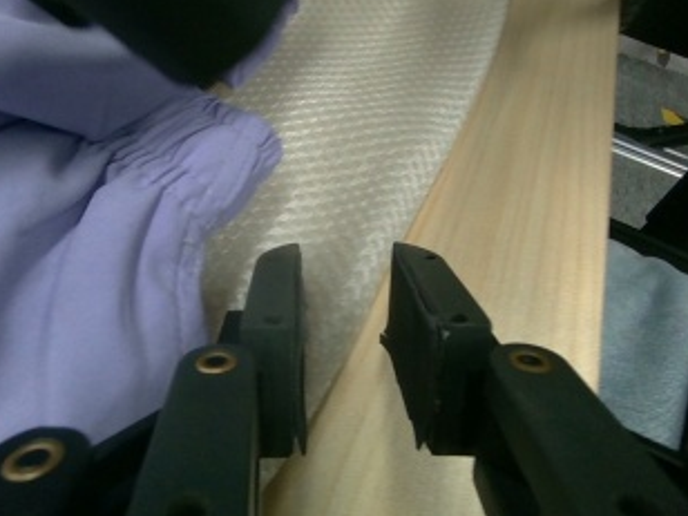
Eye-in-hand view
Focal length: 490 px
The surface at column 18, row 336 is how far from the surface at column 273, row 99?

Roughly 10.1 centimetres.

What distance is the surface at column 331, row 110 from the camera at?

Roughly 15.4 centimetres.

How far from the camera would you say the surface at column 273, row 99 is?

Roughly 15.1 centimetres.

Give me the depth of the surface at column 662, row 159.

Roughly 159.1 centimetres.

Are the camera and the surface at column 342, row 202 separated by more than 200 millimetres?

No.

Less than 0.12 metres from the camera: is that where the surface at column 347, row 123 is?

No.

